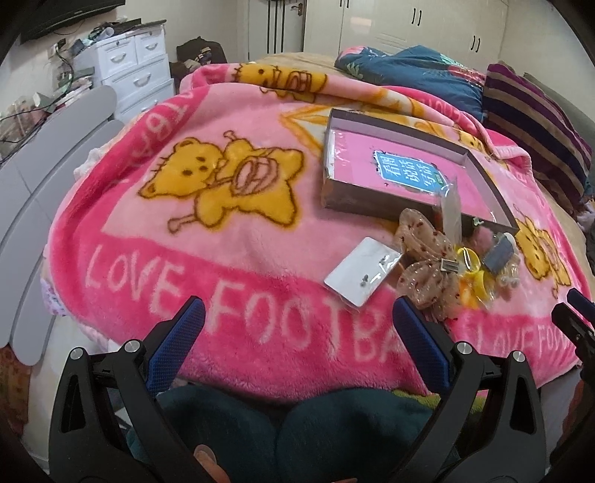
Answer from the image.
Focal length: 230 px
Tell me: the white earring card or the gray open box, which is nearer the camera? The white earring card
